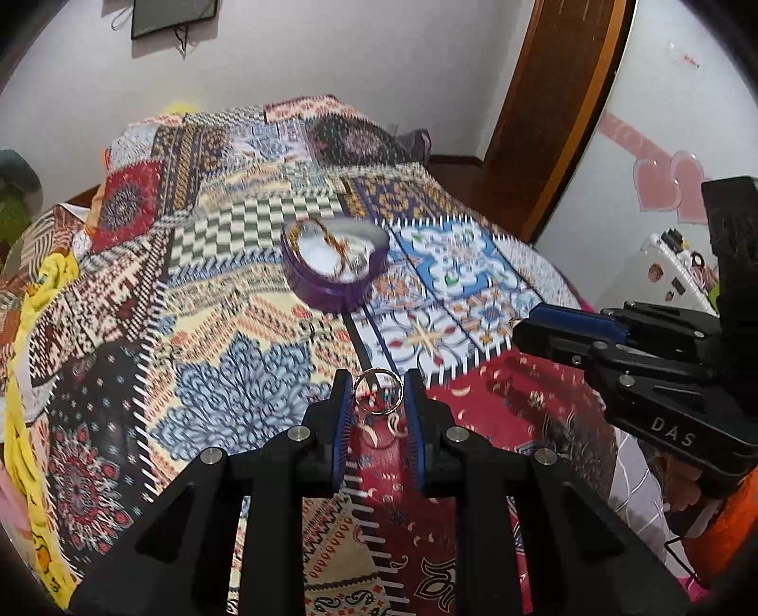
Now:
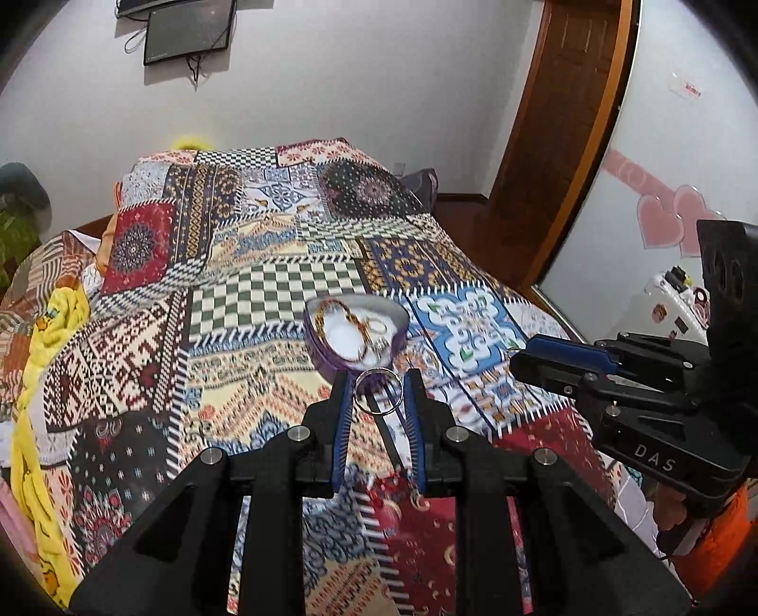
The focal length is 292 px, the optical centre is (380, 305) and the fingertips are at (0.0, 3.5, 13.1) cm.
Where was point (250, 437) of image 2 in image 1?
[220, 359]
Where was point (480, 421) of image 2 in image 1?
[465, 342]
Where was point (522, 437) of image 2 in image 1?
[513, 361]
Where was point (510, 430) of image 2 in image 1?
[499, 353]
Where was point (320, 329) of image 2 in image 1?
[293, 242]
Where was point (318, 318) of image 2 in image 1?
[292, 231]
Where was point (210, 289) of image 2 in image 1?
[191, 225]
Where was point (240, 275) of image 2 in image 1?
[221, 210]
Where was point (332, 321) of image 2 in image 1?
[310, 244]
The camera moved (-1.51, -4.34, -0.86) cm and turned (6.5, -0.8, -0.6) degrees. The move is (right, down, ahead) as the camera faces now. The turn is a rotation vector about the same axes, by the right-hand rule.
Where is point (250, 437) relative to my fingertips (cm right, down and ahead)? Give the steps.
Same point in image 1: (220, 359)
Lens distortion: too large to triangulate
Estimated depth ≈ 19.6 cm
Right of the camera ≈ -10.2 cm
Down from the camera ≈ 10.4 cm
From the fingertips = (right, down, depth) - fingertips = (-10.2, 10.4, 19.6) - (0.0, 3.5, 13.1) = (-10.2, 6.9, 6.5) cm
Is that point where the fingertips would close? no
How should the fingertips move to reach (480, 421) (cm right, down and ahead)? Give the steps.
Same point in image 1: (465, 342)
Lens distortion: too large to triangulate
Estimated depth ≈ 22.1 cm
Right of the camera ≈ 8.4 cm
Down from the camera ≈ 9.7 cm
From the fingertips = (right, down, depth) - fingertips = (8.4, 9.7, 22.1) - (0.0, 3.5, 13.1) = (8.4, 6.2, 9.0) cm
Is that point where the fingertips would close? no
